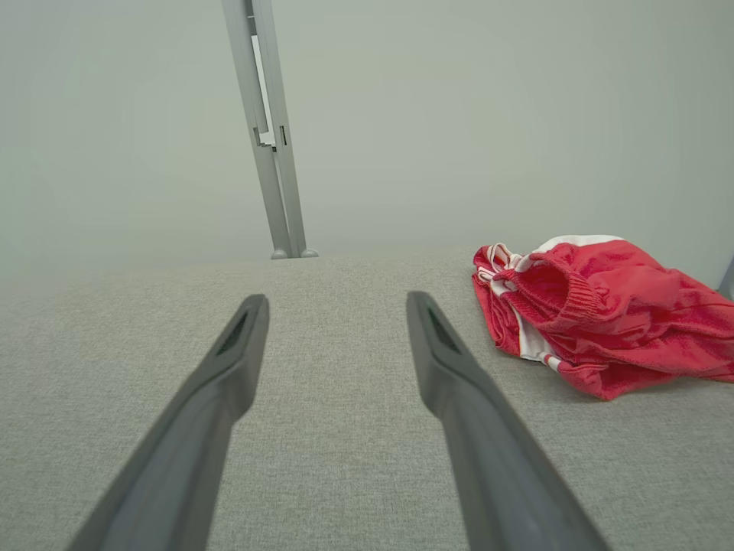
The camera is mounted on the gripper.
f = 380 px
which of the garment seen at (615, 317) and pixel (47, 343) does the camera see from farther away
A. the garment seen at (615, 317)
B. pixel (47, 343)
B
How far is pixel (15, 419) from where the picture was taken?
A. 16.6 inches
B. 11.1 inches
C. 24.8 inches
B
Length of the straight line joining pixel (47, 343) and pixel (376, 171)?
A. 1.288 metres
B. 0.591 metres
B
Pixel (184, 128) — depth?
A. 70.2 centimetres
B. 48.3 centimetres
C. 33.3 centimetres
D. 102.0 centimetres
A
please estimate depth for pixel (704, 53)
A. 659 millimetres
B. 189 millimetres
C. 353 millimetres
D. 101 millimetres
A
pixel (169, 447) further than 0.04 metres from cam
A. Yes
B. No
A
